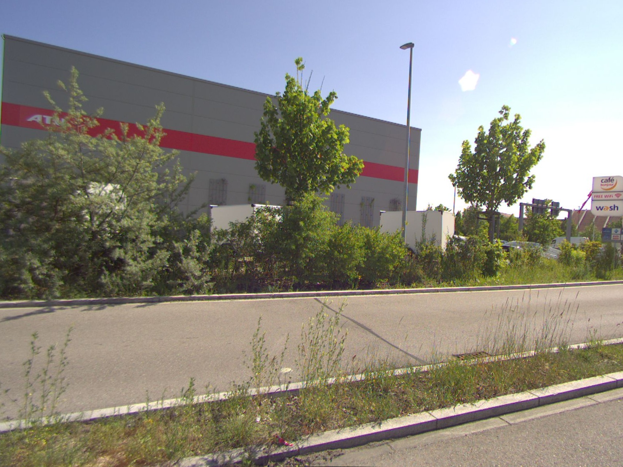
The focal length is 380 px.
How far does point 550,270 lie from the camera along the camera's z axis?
39.5ft

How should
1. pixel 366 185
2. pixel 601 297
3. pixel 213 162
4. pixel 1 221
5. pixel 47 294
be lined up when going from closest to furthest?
pixel 47 294
pixel 1 221
pixel 601 297
pixel 213 162
pixel 366 185

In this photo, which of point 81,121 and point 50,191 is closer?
point 50,191

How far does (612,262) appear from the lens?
1430cm

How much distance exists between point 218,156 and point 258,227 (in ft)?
46.0

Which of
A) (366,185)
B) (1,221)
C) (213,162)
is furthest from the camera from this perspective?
(366,185)

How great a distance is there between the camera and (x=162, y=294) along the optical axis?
746 centimetres

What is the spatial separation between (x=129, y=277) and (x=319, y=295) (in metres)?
3.47

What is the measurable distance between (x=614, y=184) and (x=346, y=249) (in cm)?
1621

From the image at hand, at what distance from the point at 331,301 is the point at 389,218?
449 inches

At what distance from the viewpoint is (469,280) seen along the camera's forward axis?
9.81 m

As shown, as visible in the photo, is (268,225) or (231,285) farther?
(268,225)

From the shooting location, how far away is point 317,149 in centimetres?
934

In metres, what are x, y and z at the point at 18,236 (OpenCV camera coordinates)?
(-5.11, 0.05, 7.05)

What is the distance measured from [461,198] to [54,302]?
1194 centimetres

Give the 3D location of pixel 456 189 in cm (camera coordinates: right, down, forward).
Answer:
(529, -154, 1363)

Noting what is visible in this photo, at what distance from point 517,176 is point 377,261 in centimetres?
674

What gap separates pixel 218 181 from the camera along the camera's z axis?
23365 millimetres

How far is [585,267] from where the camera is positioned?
40.7ft

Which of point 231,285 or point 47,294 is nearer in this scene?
point 47,294

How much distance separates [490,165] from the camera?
1242 cm

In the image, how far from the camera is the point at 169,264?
8.32 meters

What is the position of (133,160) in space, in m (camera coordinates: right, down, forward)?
(-3.50, -1.37, 7.83)
